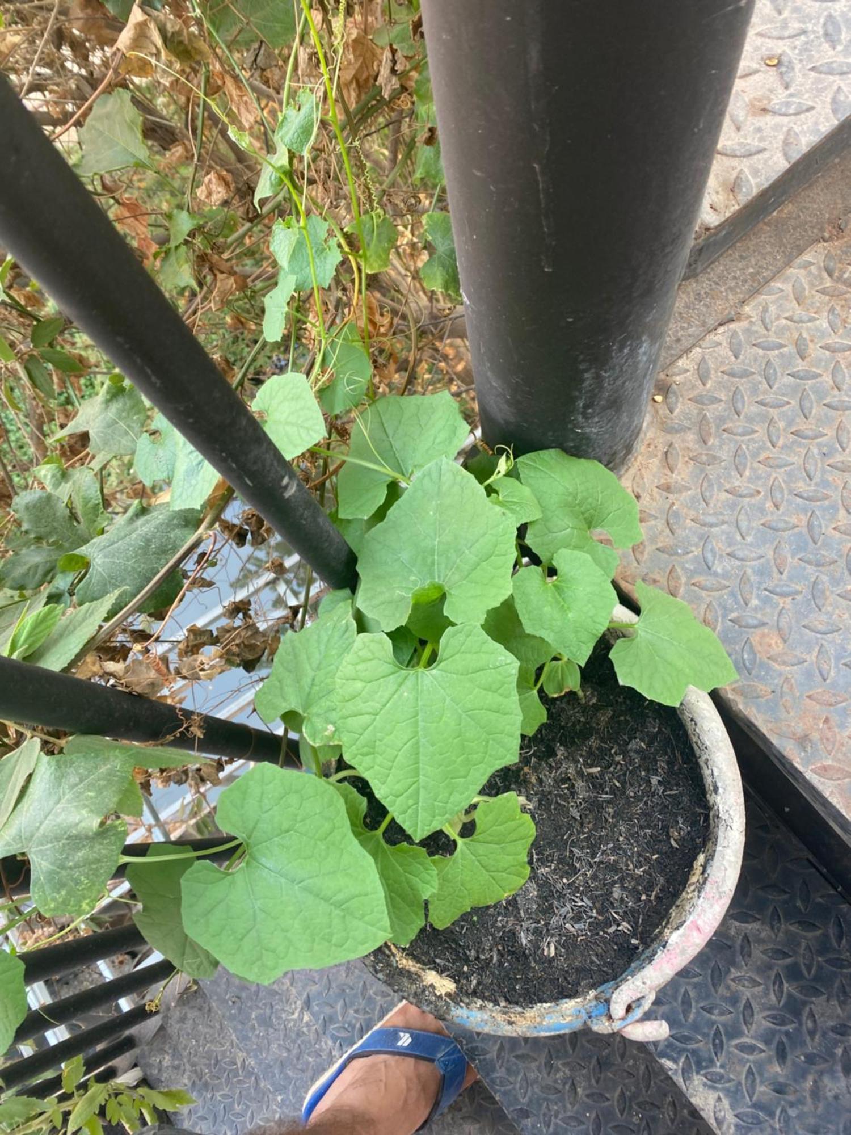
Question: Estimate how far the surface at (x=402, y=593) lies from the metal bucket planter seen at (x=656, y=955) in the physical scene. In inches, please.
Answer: approximately 13.1 in

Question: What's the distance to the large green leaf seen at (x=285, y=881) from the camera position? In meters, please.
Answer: approximately 0.595 m

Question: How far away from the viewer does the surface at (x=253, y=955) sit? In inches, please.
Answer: approximately 23.2 in

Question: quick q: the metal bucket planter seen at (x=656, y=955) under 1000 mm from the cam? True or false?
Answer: true

